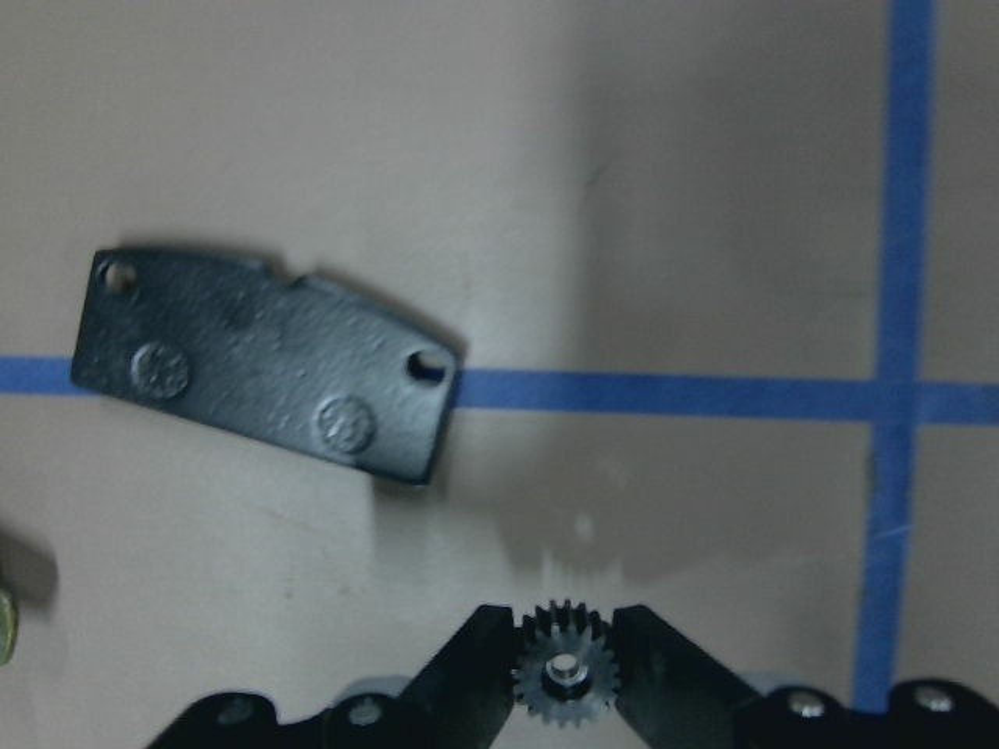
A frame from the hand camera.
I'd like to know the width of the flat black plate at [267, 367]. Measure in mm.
roughly 39 millimeters
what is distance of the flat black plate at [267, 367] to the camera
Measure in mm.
roughly 168 millimeters
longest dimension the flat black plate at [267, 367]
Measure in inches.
roughly 3.5 inches
